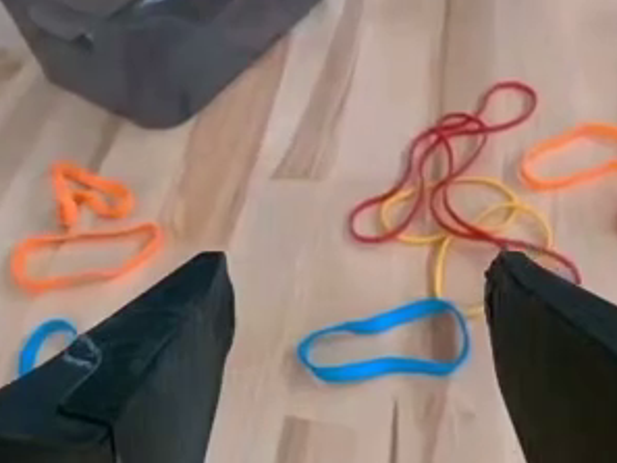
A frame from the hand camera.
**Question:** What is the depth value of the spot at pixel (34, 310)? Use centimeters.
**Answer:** 32.2

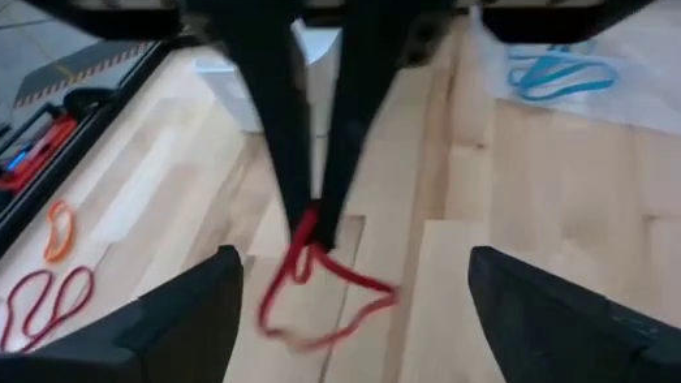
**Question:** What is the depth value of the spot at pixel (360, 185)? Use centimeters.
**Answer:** 34.5

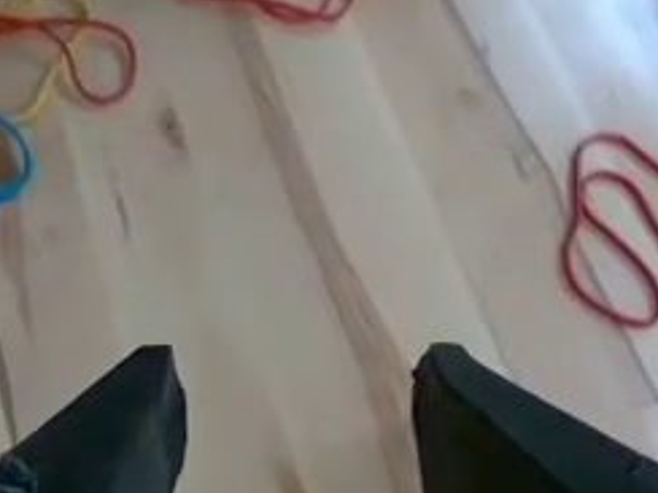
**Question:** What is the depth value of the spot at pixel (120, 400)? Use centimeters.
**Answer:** 8.6

